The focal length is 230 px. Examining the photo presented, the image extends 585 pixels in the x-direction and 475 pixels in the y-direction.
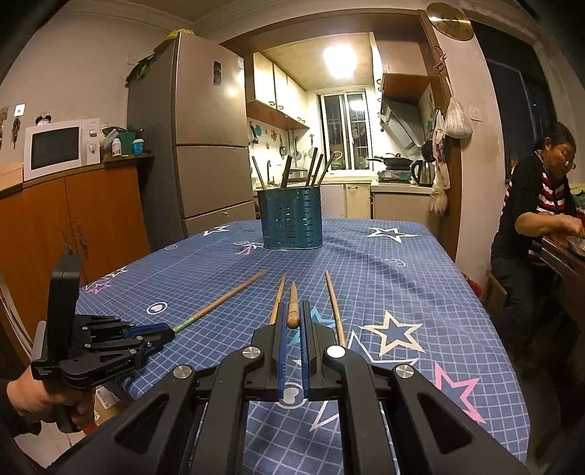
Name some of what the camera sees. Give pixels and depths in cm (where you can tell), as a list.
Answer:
- teal slotted utensil holder (290,219): 50.0 cm
- microwave (59,147)
- fridge (205,145): 98.8 cm
- person (529,204)

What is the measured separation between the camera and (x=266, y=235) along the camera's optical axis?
0.534m

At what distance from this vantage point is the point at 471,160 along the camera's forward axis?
92.7 centimetres

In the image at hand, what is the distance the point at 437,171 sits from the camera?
45.01 inches

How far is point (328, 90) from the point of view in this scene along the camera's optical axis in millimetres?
2909

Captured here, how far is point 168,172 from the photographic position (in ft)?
3.011

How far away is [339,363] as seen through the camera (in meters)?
0.066

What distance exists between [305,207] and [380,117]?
8.912ft

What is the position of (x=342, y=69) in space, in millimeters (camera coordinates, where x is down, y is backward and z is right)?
(-2335, -2186, 658)

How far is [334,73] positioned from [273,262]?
311.2 centimetres

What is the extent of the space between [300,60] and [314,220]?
258.7 cm

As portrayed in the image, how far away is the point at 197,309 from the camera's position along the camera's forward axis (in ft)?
0.956

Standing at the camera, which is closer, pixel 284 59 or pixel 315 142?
pixel 284 59

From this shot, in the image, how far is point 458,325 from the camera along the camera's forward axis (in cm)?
19.5

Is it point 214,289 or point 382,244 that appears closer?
point 214,289

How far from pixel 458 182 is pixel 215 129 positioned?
140.9 cm

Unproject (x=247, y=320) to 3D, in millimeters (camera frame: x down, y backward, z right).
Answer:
(88, -266, -55)

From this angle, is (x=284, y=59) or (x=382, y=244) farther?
(x=284, y=59)
